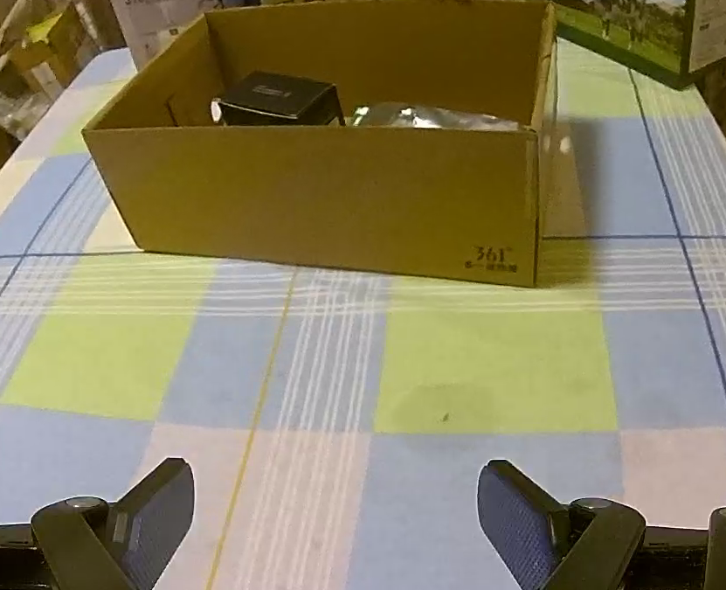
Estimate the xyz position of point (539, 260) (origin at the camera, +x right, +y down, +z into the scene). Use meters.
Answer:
(0.118, -0.023, 0.428)

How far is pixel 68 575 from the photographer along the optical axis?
0.069 meters

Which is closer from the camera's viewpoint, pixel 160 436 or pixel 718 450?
pixel 718 450

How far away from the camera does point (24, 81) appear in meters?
1.242

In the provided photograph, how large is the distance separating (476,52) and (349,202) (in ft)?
0.707

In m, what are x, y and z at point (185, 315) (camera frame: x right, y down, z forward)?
(-0.134, 0.015, 0.484)

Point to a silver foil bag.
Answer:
(429, 118)

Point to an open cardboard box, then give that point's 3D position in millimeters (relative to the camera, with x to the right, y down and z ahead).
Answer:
(337, 201), at (-17, -63, 438)

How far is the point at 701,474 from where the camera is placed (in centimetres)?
32.7

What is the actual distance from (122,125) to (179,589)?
1.183 feet

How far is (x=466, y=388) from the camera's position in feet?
1.309

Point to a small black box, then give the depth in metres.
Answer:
[280,98], 0.433 metres

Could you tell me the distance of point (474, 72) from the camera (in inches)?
21.98

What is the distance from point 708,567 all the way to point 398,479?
11.81 inches

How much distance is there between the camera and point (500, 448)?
1.195ft

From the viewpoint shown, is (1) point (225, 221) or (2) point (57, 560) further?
(1) point (225, 221)

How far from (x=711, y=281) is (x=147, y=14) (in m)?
0.607

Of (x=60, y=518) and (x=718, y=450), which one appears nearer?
(x=60, y=518)

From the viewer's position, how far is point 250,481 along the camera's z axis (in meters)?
0.373

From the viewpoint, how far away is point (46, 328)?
49.9cm
